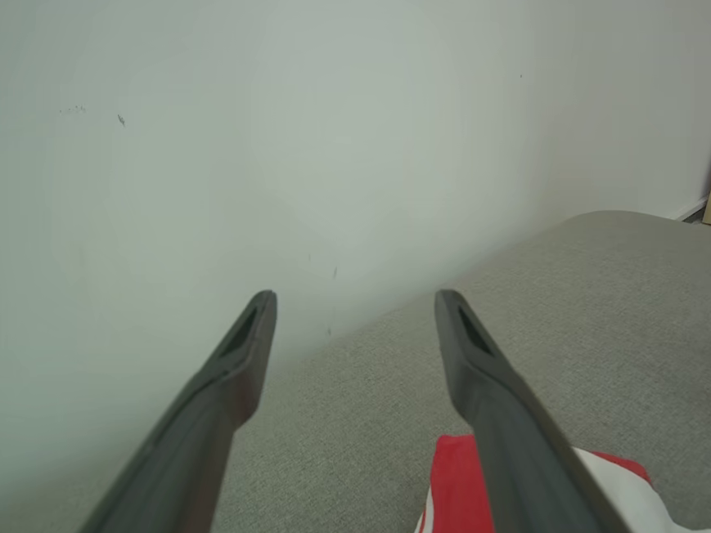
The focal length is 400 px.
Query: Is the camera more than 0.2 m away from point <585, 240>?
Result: Yes.
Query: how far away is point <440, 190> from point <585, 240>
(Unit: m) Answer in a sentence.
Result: A straight line from point <585, 240> to point <440, 190> would be 0.201 m long.
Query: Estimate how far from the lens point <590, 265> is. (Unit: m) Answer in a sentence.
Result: From the lens, point <590, 265> is about 0.458 m away.
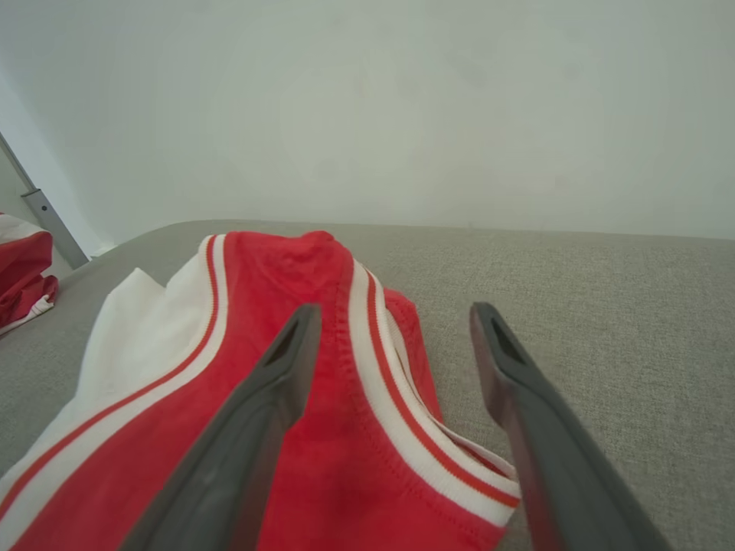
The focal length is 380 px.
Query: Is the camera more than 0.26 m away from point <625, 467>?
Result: No.
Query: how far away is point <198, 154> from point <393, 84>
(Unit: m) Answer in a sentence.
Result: A straight line from point <393, 84> to point <198, 154> would be 0.404 m long.
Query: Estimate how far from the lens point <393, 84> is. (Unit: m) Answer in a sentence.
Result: From the lens, point <393, 84> is about 0.469 m away.
